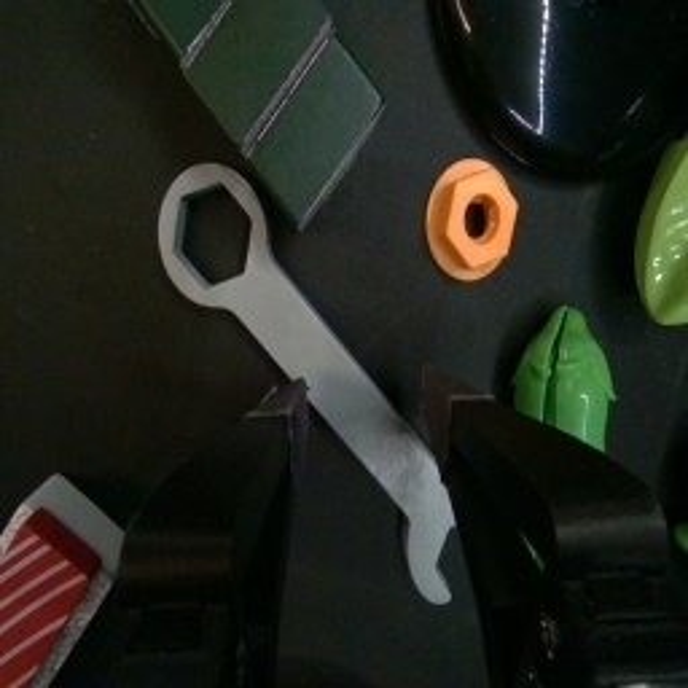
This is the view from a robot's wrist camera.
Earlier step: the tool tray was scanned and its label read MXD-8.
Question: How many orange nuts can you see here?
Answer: One

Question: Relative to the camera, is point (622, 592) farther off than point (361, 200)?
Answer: Nope.

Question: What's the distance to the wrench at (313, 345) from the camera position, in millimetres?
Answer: 161mm.

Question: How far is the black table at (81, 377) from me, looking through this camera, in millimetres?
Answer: 158mm.

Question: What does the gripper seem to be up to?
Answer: It seems to be lining up its open jaws to pick up the grey wrench.

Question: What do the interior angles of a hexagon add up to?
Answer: The interior angles of a hexagon add up to 720 degrees.

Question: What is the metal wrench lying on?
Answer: The wrench is lying on a dark, black surface.

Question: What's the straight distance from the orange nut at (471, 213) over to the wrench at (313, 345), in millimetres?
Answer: 74mm.

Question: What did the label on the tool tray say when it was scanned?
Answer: The tool tray's label read MXD-8.

